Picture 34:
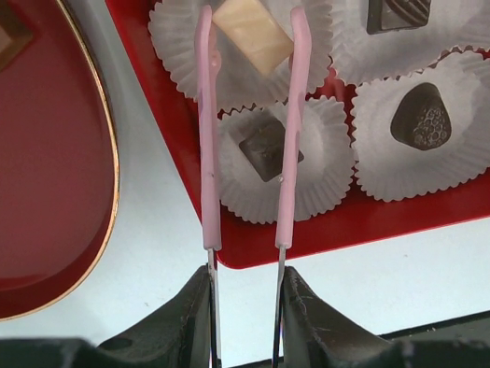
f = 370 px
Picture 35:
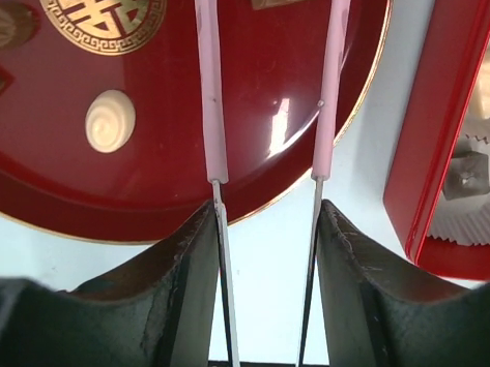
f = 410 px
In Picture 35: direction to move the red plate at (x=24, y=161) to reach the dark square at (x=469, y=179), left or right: right
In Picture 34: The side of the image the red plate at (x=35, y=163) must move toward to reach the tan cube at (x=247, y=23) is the right.
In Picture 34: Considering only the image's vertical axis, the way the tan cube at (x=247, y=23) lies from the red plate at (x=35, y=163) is up.
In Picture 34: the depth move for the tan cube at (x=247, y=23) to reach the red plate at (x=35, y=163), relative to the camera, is farther
